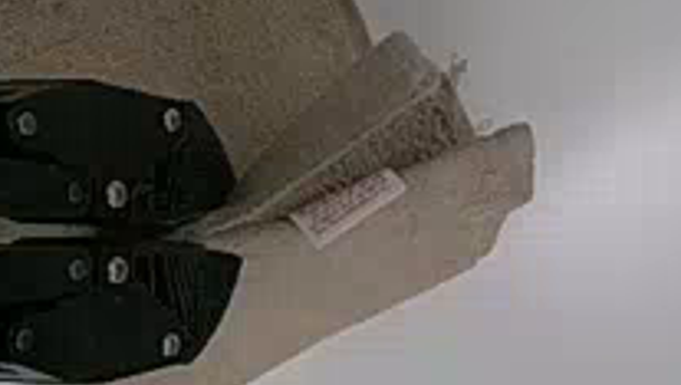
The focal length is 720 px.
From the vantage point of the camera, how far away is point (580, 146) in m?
0.372

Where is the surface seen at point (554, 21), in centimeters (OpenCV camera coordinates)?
(10.5, -8.4, 34.0)

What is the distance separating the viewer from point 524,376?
1.394 feet

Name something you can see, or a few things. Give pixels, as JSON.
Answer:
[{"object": "brown towel", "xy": [317, 287]}, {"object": "pale label", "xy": [350, 208]}]

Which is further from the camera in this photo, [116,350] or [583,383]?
[583,383]

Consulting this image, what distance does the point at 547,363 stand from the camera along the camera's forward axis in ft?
1.398

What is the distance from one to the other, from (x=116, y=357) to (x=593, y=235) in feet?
1.024

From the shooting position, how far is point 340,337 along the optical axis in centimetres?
37.8

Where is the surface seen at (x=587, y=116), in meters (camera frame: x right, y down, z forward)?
(0.131, -0.041, 0.366)

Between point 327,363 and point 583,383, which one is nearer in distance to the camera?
point 327,363

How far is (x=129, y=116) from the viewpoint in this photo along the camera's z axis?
0.163 metres

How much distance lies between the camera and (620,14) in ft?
1.142

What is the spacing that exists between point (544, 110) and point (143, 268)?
0.253m

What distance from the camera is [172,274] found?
0.166m

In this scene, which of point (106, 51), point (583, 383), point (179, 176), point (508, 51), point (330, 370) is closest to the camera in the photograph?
point (179, 176)

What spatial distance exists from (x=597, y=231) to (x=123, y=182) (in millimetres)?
307

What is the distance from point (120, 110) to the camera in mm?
161

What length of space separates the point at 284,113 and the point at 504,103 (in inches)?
4.47
